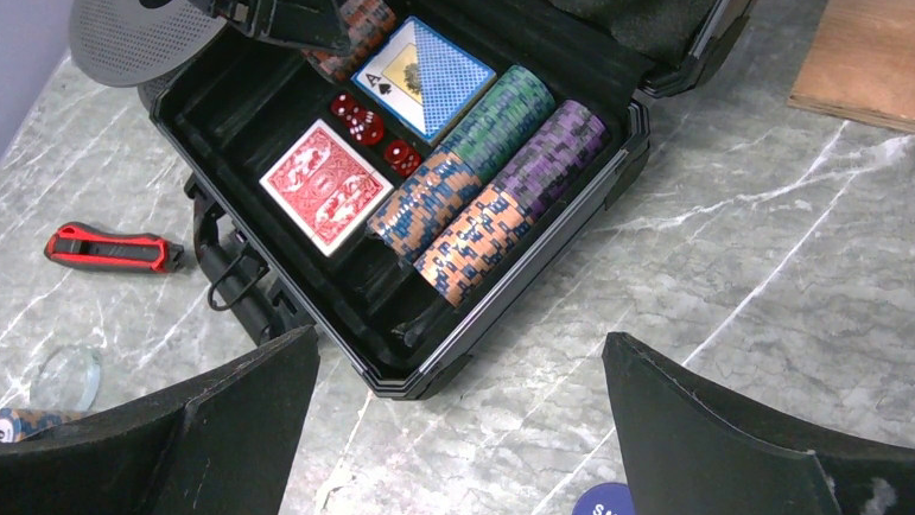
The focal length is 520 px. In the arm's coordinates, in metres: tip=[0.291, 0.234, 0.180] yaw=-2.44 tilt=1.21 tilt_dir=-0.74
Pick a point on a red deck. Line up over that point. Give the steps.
Red deck: at (325, 185)
Spot straight below the gripper: (559, 395)
Offset right in the picture ≈ -0.151 m
Offset up in the picture ≈ 0.143 m
Picture right, in the arm's axes = (cos(yaw), sin(yaw)) = (cos(-2.44), sin(-2.44)) = (-0.764, -0.645)
Picture up, in the arm's axes = (-sin(yaw), cos(yaw)) = (0.645, -0.764)
Move = offset right · picture right + offset up · picture up = -0.151 · (-0.764, -0.645) + 0.143 · (0.645, -0.764) = (0.208, -0.012) m
Target = tip + move = (0.291, 0.234) + (0.208, -0.012) = (0.499, 0.222) m
Distance to move = √(0.208² + (-0.012)²) = 0.208 m
Already lined up (within 0.02 m)? 0.208 ≥ 0.02, so no
